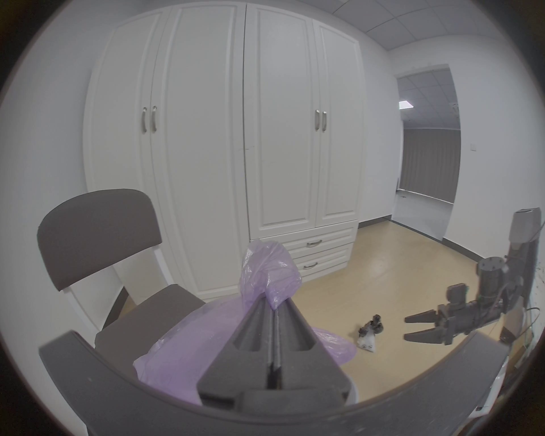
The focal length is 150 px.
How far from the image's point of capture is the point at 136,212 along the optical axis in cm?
34.6

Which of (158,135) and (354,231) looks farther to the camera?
(354,231)

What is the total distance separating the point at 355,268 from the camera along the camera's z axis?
113.8 centimetres

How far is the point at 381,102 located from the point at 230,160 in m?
2.191

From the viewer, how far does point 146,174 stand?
49.1 centimetres

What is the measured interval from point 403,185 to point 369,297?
257.87 inches

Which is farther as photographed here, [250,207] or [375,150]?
[375,150]

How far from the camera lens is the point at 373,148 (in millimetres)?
1516

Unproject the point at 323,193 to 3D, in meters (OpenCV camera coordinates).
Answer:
(0.296, -0.145, 0.817)

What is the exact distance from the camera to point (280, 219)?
778 millimetres

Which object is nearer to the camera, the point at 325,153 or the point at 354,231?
the point at 325,153

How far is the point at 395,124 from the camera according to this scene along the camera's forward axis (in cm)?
152.7

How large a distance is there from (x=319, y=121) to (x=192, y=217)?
2.604 feet

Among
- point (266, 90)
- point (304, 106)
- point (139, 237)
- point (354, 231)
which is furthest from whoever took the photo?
point (354, 231)

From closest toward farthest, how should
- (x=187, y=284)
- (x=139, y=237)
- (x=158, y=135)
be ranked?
(x=139, y=237), (x=158, y=135), (x=187, y=284)

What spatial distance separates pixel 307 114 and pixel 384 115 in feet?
5.794

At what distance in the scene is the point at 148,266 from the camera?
2.004 feet

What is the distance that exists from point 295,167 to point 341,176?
1.049 ft

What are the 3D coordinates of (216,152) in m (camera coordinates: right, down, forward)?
(-0.237, -0.278, 0.569)

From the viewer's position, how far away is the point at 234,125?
0.553 metres

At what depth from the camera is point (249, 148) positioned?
1.996 feet

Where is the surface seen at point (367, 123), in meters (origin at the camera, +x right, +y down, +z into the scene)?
(0.624, -0.628, 0.755)

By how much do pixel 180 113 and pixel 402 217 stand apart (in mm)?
3414
